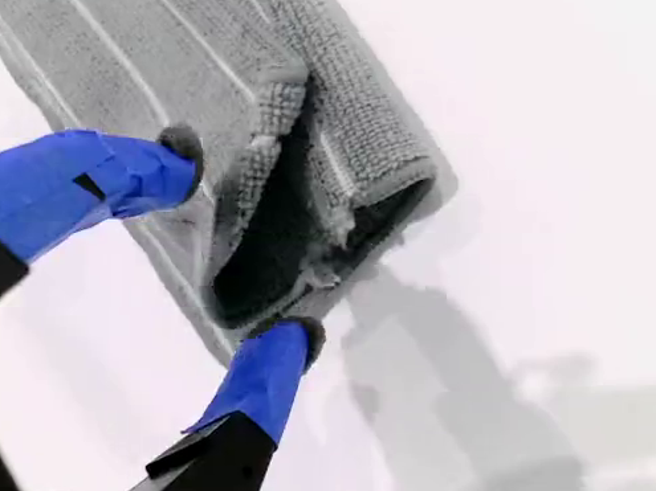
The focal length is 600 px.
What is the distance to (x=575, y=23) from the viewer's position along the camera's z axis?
141mm

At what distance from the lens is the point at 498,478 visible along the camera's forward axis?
158 mm

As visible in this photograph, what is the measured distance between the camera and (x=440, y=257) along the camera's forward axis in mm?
163

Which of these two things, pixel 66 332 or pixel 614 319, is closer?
pixel 614 319

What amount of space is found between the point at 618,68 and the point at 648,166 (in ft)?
0.075

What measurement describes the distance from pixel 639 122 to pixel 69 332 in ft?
0.734

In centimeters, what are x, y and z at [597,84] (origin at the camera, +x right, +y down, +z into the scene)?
(6.1, -3.6, 13.5)

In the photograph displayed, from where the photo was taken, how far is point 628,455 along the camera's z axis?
140mm

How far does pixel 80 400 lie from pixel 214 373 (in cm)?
8.1

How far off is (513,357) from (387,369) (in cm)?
3.9

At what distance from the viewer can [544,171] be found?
14.3cm

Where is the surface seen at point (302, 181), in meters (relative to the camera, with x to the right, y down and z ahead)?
(-0.007, -0.018, 0.171)

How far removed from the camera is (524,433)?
0.502 feet

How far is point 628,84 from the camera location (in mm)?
132

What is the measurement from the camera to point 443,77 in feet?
0.518

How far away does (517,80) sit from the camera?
14.6 cm

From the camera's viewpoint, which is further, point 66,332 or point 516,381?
point 66,332

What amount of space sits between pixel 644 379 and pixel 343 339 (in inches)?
3.28

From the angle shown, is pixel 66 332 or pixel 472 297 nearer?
pixel 472 297

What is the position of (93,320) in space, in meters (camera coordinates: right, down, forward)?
(-0.094, 0.030, 0.244)

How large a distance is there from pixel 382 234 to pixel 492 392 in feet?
0.171
